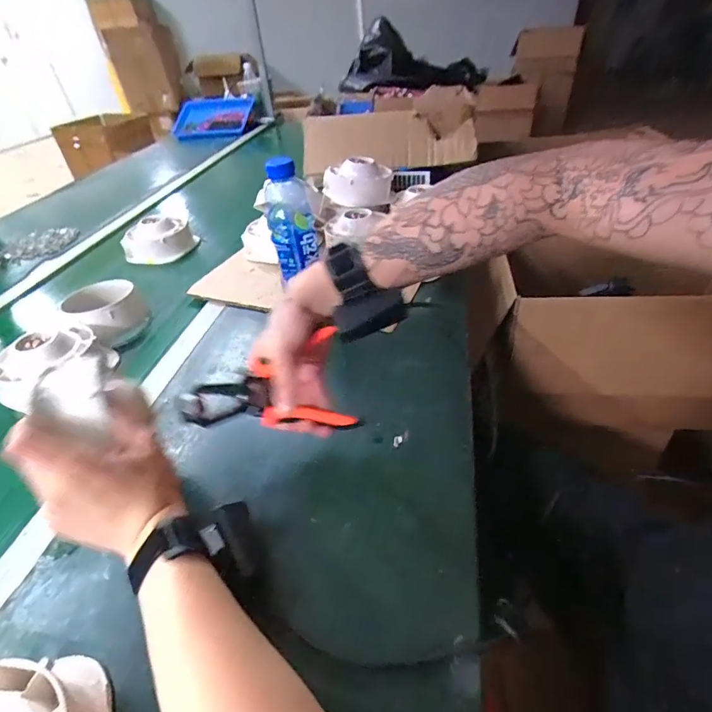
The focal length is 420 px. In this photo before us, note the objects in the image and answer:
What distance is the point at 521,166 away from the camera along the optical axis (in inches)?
13.86

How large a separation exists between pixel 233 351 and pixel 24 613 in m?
0.353

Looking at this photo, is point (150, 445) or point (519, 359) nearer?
point (150, 445)

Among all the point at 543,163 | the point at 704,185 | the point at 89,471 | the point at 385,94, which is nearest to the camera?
the point at 704,185

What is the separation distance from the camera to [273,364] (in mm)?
388

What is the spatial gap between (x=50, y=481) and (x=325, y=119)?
0.989 metres

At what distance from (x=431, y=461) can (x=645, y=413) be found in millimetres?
653

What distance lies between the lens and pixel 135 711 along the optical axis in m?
0.300

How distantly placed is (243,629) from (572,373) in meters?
0.752

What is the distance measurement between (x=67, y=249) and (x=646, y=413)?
1310mm

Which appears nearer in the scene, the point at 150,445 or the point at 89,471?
the point at 89,471

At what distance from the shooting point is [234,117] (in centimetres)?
180.2

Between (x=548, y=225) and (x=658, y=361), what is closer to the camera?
(x=548, y=225)

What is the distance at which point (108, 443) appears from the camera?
0.344 meters

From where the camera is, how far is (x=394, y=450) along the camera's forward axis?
1.474 feet

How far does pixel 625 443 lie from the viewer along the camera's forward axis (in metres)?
0.944

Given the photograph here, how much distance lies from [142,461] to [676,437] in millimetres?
1045

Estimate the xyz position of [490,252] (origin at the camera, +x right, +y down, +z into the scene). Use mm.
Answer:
(124, -96, 388)

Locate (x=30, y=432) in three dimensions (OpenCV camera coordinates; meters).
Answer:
(-0.245, 0.057, 0.315)

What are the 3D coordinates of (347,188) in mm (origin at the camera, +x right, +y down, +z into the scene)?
(-17, -338, 842)

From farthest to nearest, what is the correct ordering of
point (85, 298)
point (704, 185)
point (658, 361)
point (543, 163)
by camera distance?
point (658, 361) > point (85, 298) > point (543, 163) > point (704, 185)

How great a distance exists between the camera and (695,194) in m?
0.263

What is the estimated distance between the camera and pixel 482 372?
2.818 ft
